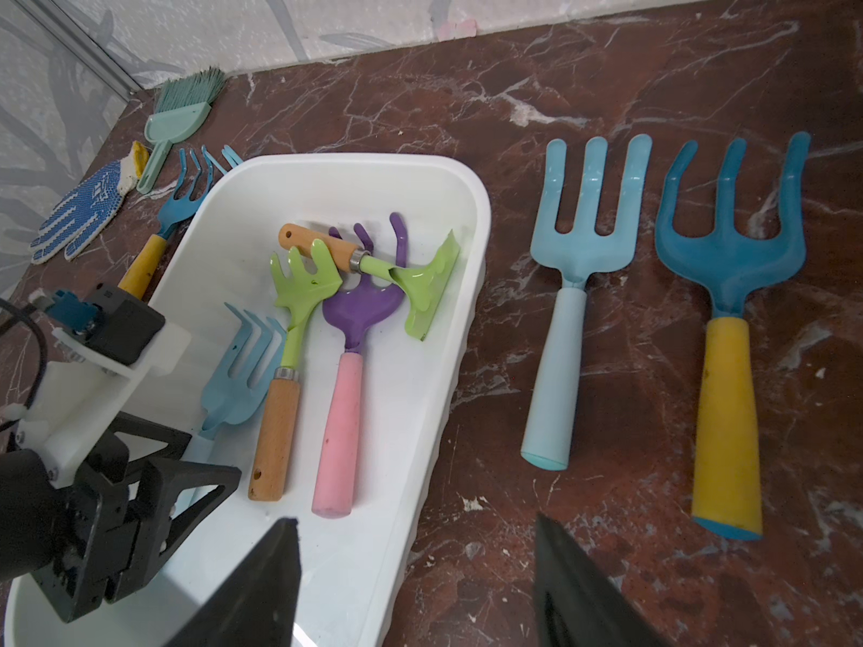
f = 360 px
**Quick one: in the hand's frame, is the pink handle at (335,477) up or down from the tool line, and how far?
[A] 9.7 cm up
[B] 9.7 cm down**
[B] 9.7 cm down

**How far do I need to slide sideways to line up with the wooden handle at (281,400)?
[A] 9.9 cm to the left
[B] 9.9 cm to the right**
[A] 9.9 cm to the left

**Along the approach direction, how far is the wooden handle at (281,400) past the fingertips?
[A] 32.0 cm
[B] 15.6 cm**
[B] 15.6 cm

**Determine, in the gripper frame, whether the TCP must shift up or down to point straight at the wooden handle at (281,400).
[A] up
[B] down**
[B] down

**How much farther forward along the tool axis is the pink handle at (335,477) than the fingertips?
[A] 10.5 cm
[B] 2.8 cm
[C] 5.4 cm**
[A] 10.5 cm

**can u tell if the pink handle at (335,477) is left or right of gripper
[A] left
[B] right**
[A] left

